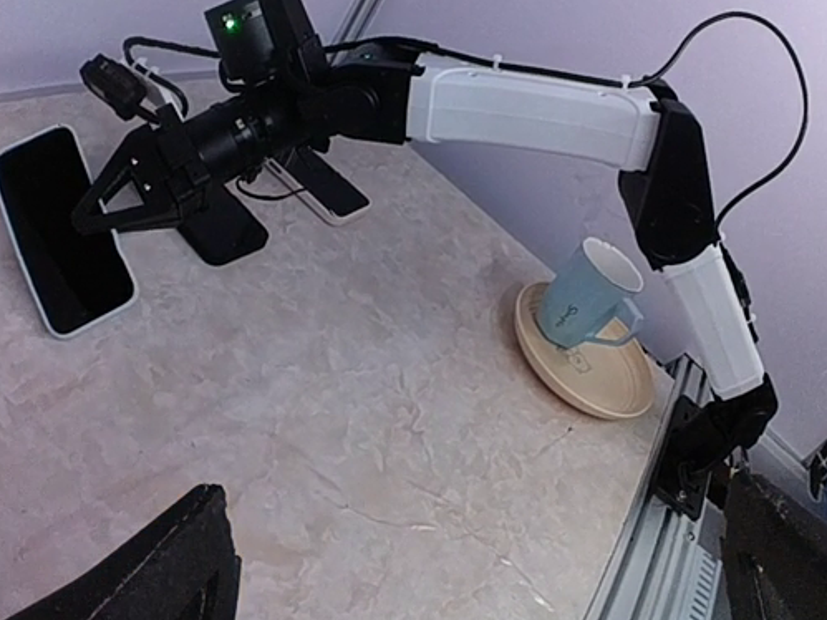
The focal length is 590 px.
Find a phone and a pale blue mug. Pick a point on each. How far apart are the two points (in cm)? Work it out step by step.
Phone: at (80, 279), depth: about 35.2 cm
Pale blue mug: at (592, 290), depth: about 60.2 cm
Gap in the image plane: about 40.5 cm
Depth gap = 60.2 - 35.2 = 25.0 cm
Distance = sqrt(gap in the image plane^2 + depth gap^2) = sqrt(40.5^2 + 25.0^2) = 47.6 cm
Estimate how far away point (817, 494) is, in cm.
70.7
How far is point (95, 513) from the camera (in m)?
0.27
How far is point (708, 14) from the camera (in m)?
0.69
